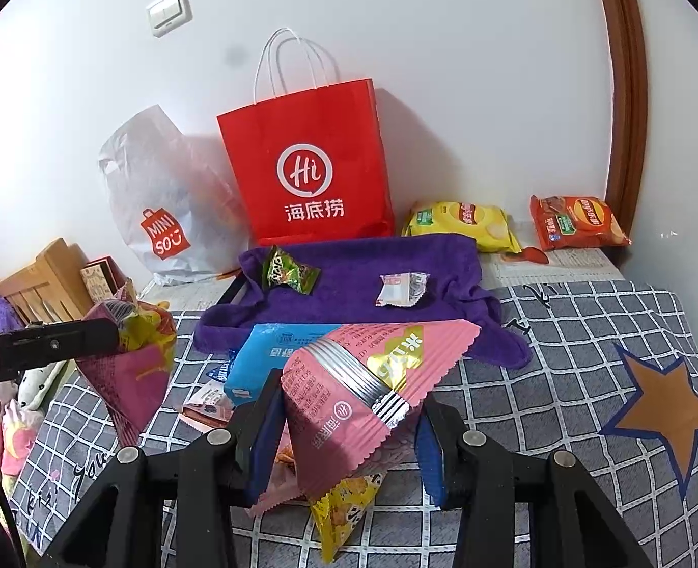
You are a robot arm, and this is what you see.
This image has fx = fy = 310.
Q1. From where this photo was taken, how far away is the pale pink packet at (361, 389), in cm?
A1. ~9.1 cm

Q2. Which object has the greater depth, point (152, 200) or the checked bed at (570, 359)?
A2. Point (152, 200)

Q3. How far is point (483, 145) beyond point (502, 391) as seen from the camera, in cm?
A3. ~21.1 cm

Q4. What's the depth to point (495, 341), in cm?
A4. ~28.0 cm

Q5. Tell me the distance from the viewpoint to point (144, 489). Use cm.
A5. ~5.2 cm

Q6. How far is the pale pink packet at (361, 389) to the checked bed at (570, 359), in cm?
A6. ~29.0 cm

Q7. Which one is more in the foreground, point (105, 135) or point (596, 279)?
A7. Point (596, 279)

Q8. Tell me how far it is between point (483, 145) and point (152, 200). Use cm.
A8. ~56.2 cm

